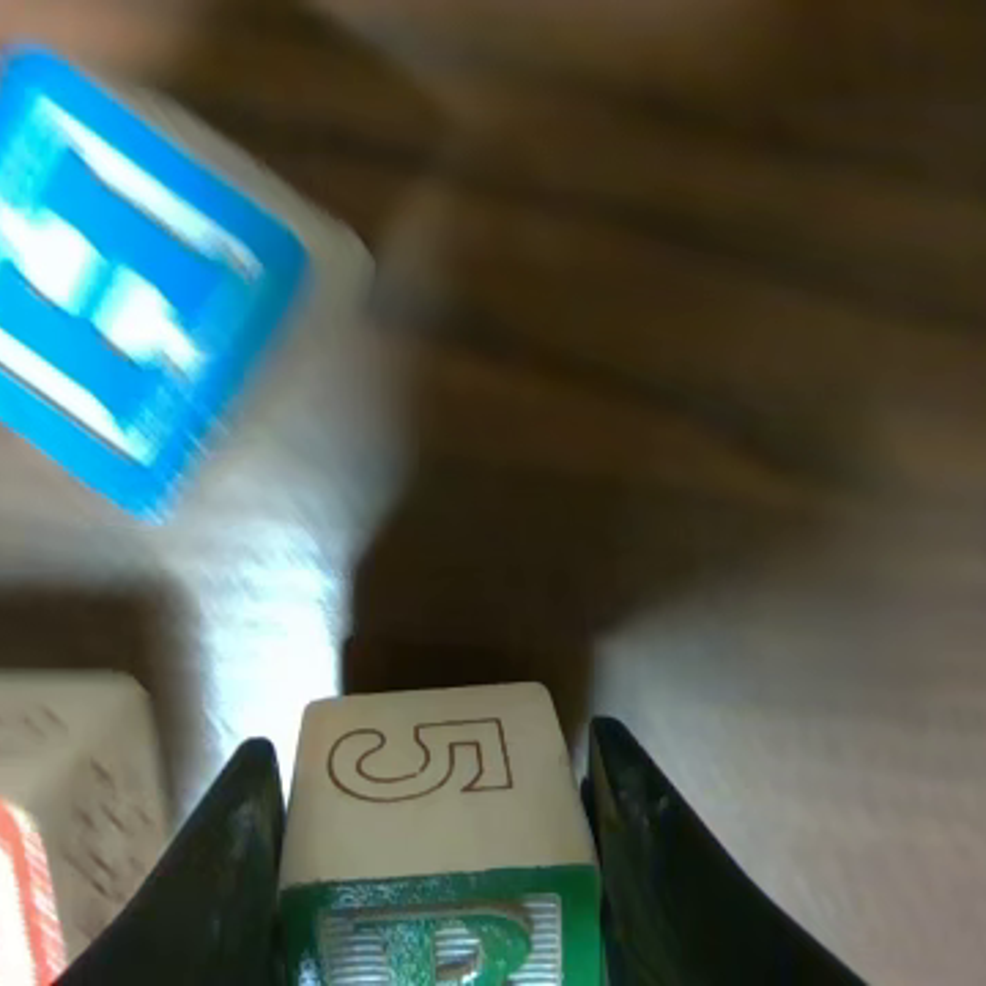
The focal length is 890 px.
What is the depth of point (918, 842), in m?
0.113
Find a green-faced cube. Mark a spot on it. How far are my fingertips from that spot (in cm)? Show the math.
Where the fingertips would meet: pixel (409, 815), depth ≈ 9.5 cm
Green-faced cube: pixel (439, 880), depth ≈ 7.9 cm
Forward = object depth - fingertip depth = 7.9 - 9.5 = -1.6 cm
Right of the fingertips ≈ 0.3 cm
Down from the fingertips ≈ 0.0 cm
Distance = √(forward² + right² + down²) = √((-1.6)² + 0.3² + 0.0²) = 1.6 cm
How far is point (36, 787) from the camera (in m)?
0.096
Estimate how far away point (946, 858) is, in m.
0.113
